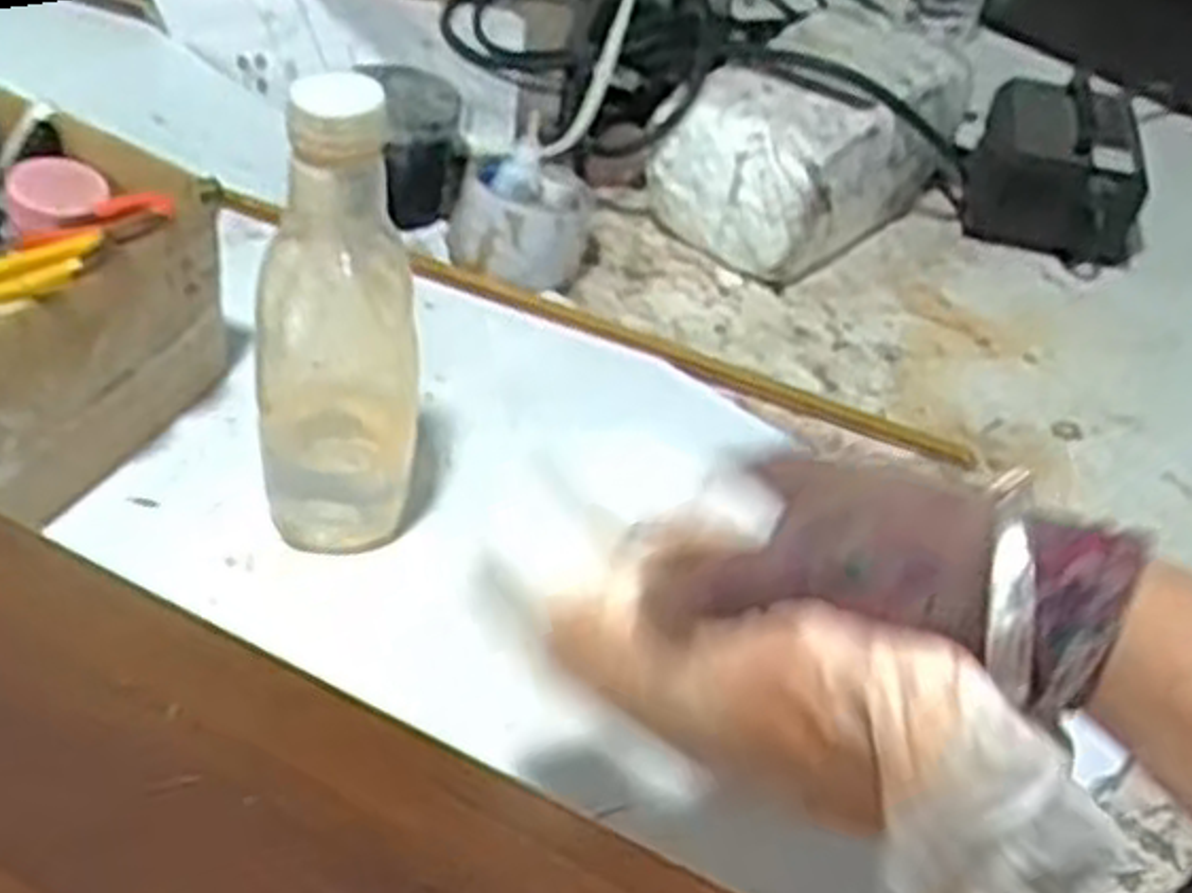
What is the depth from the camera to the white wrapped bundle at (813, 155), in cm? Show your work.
Edge pixels: (899, 22), (718, 265)
Real size parallel to the image plane ~ 22.1 cm
Size in the image = sqrt((899 - 718)**2 + (265 - 22)**2) = 303 px
Focal length ~ 1390 px
Depth = focal length * real size / size in the image = 1390 * 22.1 / 303 = 101.4 cm
